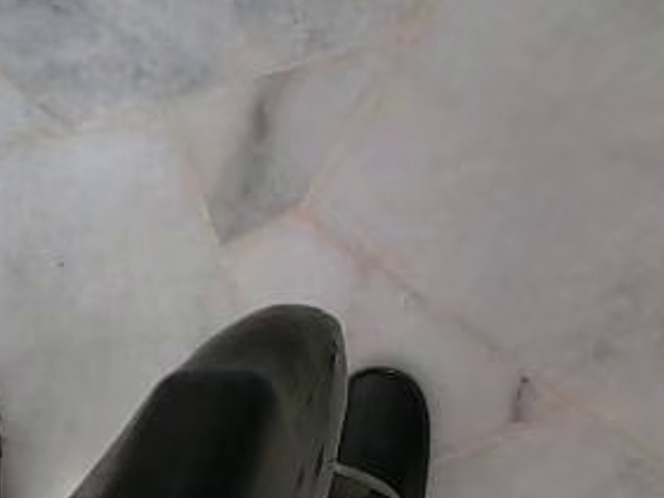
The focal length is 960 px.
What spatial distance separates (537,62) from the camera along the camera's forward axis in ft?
2.060

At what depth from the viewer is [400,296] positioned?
63.9 cm

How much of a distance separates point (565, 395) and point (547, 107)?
0.628 feet

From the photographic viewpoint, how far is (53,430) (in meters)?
0.675

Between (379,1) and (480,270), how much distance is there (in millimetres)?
190

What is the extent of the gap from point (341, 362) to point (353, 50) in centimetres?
56.5

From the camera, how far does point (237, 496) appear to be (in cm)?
6.6

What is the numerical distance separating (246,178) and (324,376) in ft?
1.873

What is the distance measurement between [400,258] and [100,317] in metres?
0.207

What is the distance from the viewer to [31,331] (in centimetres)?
67.9

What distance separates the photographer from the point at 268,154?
0.655m

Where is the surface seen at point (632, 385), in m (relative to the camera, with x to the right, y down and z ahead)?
(0.198, 0.091, 0.612)

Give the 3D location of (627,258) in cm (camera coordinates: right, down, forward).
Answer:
(19.4, 0.7, 61.5)

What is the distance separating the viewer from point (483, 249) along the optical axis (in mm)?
630

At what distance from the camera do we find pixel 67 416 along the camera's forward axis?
67.4 cm

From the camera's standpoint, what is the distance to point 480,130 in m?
0.633

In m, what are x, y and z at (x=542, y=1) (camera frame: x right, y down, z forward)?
(0.138, -0.163, 0.627)

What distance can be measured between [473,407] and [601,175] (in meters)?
0.175
